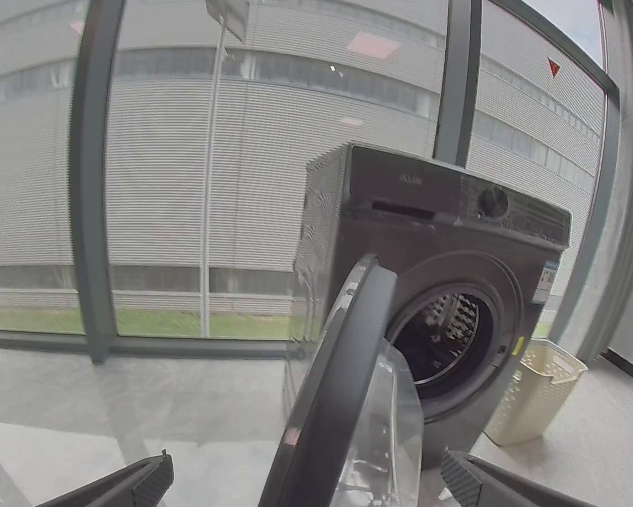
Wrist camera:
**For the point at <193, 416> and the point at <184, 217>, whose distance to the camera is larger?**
point at <184, 217>

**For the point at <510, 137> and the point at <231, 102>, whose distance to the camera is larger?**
point at <510, 137>

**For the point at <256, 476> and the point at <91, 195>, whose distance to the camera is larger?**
point at <91, 195>

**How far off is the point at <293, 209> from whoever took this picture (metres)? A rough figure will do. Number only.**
1.20

